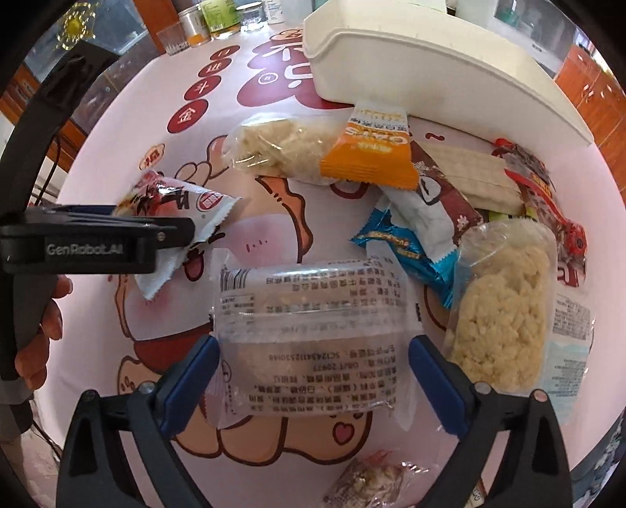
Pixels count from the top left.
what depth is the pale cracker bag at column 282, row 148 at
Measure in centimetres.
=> 13.5 cm
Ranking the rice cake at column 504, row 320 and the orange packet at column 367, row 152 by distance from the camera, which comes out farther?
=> the orange packet
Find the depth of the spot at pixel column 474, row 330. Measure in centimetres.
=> 9.4 cm
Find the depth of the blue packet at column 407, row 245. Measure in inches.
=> 5.0 in
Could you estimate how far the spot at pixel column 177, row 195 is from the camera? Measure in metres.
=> 0.137 m
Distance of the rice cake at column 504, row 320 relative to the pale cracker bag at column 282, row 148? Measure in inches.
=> 6.2 in
